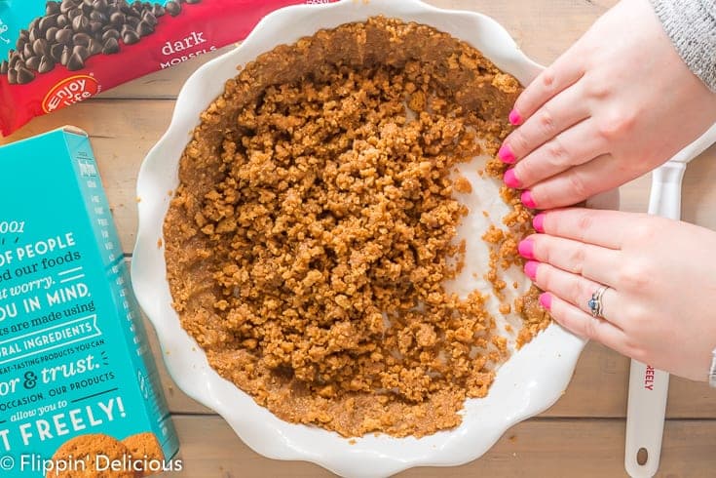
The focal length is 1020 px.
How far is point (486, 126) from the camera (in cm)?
58.4
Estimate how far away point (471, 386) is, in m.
0.587
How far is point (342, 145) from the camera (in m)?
0.577
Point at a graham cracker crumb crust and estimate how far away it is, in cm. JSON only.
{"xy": [348, 230], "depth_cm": 56.4}
